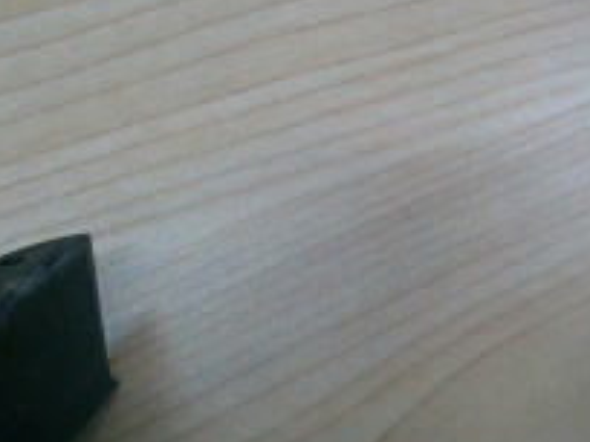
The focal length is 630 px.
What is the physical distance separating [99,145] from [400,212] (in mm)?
55

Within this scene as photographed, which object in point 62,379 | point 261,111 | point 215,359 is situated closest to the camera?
point 62,379

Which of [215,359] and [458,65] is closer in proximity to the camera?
[215,359]

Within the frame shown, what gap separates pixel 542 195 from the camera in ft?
0.35

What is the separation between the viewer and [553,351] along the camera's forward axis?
0.09m

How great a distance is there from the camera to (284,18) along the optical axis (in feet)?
0.42

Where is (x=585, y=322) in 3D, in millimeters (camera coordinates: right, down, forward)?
(47, 16, 96)

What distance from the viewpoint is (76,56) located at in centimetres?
12.7

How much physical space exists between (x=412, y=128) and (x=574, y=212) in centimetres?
3.2

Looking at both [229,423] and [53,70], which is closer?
[229,423]

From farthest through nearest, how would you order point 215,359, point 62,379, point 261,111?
point 261,111 > point 215,359 > point 62,379

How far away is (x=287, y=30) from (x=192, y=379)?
0.231 feet

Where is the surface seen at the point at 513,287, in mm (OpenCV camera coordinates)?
(36, 11, 99)

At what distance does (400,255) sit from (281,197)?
0.075 ft

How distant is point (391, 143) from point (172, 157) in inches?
1.56

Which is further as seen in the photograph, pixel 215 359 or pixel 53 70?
pixel 53 70

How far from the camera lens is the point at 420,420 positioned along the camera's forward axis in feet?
0.30

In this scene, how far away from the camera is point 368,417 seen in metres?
0.09

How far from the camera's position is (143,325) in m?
0.10

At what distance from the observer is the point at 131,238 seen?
0.11 metres

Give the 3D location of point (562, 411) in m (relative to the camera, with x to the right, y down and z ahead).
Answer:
(0.040, 0.029, 0.090)

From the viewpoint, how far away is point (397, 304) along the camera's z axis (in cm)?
10.0
